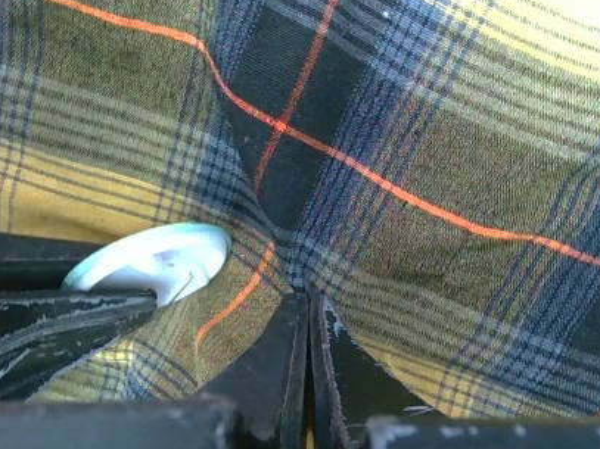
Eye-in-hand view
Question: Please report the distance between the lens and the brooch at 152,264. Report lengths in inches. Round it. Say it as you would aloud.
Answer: five inches

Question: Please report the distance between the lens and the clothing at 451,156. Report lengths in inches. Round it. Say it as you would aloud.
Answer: five inches

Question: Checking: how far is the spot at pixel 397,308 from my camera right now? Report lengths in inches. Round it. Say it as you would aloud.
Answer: five inches

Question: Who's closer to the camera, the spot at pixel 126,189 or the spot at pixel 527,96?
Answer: the spot at pixel 527,96

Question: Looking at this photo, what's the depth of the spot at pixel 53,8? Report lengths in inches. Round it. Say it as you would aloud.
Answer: five inches

